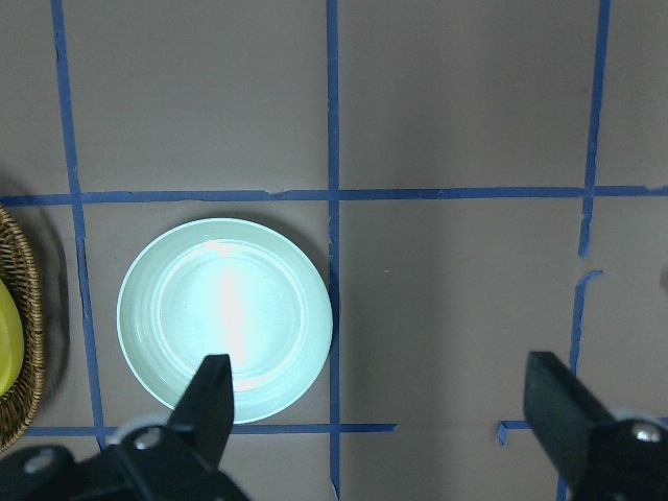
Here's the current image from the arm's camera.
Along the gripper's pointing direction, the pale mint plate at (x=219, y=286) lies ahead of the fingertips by 0.29 m.
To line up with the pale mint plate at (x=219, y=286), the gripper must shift left.
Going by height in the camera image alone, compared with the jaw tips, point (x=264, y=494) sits lower.
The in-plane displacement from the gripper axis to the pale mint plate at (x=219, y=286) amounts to 0.13 m to the left and 0.06 m down.
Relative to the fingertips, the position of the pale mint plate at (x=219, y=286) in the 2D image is higher.
